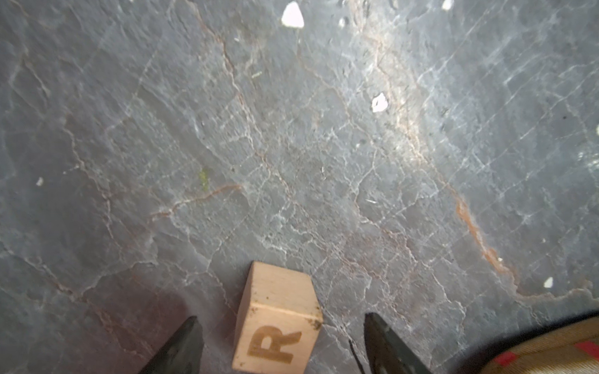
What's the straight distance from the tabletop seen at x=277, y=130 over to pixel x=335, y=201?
1.6 inches
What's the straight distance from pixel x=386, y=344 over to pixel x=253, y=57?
4.3 inches
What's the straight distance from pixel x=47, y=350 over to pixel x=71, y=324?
0.8 inches
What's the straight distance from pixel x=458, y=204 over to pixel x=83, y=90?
6.8 inches
